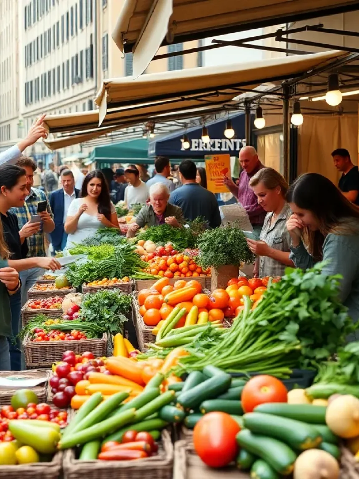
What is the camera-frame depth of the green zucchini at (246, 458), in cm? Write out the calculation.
Edges: (249, 452), (239, 469)
Real span across the view ≈ 7.3 cm
Span in the image = √((249 - 239)² + (469 - 452)²) = 20 px
Focal length ≈ 700 px
Depth = focal length × real span / span in the image = 700 × 7.3 / 20 = 255.5 cm
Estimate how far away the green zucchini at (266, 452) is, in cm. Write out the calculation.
Edges: (240, 430), (293, 467)
Real span across the view ≈ 23.0 cm
Span in the image = √((293 - 240)² + (467 - 430)²) = 65 px
Depth = focal length × real span / span in the image = 700 × 23.0 / 65 = 247.7 cm
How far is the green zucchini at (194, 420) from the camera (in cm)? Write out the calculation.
Edges: (199, 412), (187, 428)
Real span across the view ≈ 7.9 cm
Span in the image = √((199 - 187)² + (428 - 412)²) = 20 px
Depth = focal length × real span / span in the image = 700 × 7.9 / 20 = 276.5 cm
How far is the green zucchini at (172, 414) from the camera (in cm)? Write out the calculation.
Edges: (158, 413), (185, 413)
Real span across the view ≈ 11.2 cm
Span in the image = 185 - 158 = 27 px
Depth = focal length × real span / span in the image = 700 × 11.2 / 27 = 290.4 cm
